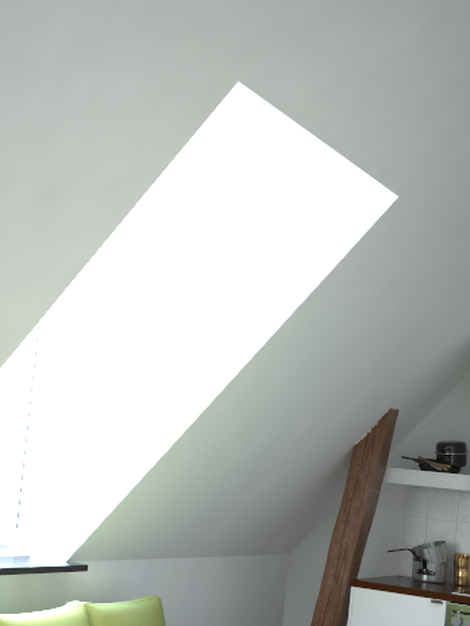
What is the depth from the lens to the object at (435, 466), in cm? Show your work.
Edge pixels: (415, 461), (460, 470)
True size parallel to the image plane ≈ 25.9 cm
Size in pixels = √((460 − 415)² + (470 − 461)²) = 46 px
Focal length ≈ 1200 px
Depth = focal length × true size ÷ size in pixels = 1200 × 25.9 ÷ 46 = 675.7 cm
